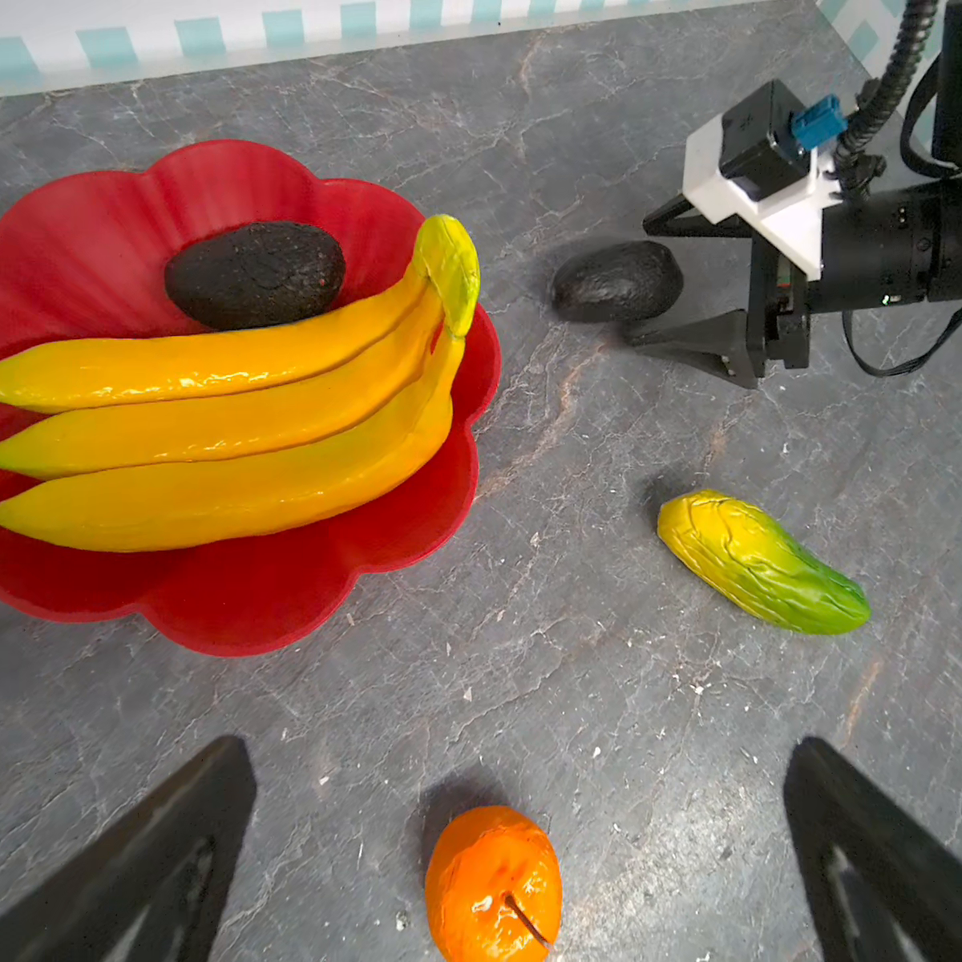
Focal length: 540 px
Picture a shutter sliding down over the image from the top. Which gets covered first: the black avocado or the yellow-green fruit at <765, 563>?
The black avocado
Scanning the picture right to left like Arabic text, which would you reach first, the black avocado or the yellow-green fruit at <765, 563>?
The yellow-green fruit
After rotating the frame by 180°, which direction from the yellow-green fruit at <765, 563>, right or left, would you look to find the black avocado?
Right
